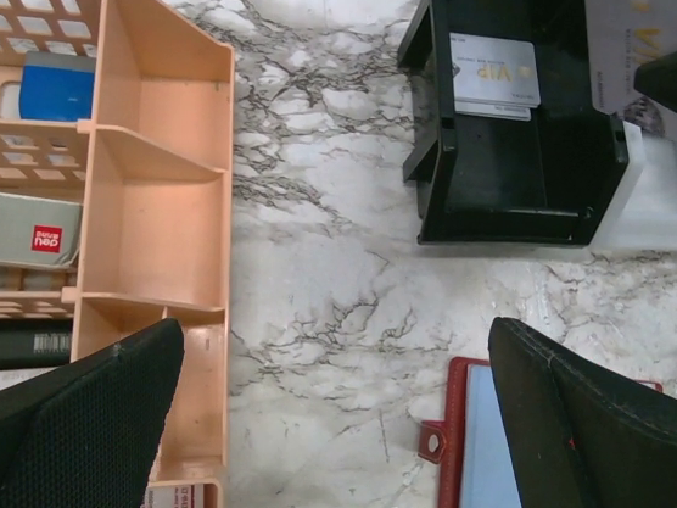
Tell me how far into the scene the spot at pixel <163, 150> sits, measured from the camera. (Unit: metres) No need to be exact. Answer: 0.28
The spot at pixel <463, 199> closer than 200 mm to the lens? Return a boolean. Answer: false
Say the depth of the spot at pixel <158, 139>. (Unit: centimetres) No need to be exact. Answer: 34
